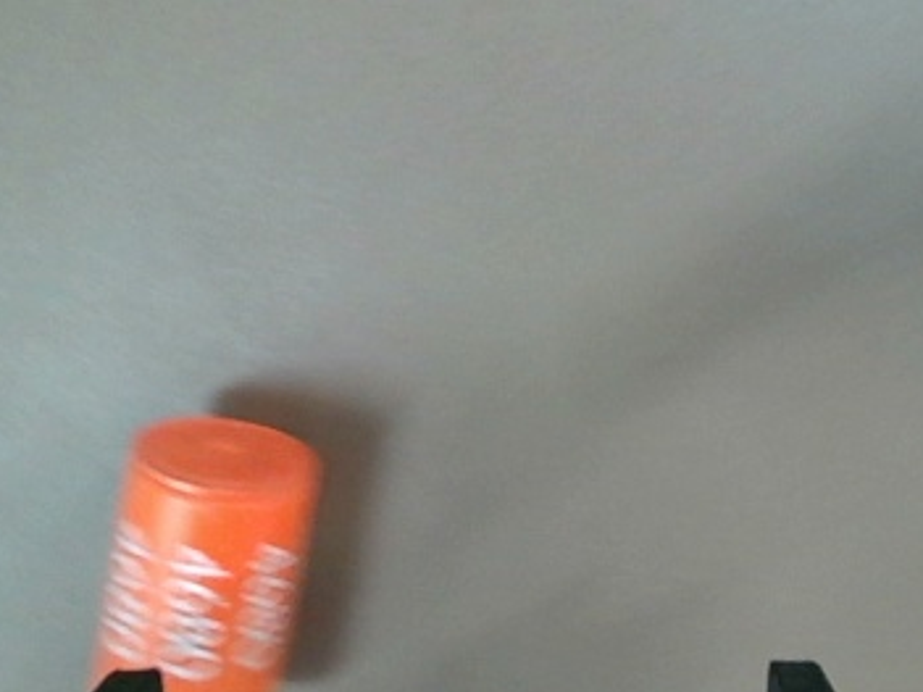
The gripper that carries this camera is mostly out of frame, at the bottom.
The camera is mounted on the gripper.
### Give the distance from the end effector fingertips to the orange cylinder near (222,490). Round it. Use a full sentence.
Measured at the fingertips, my distance to the orange cylinder near (222,490) is 10 centimetres.

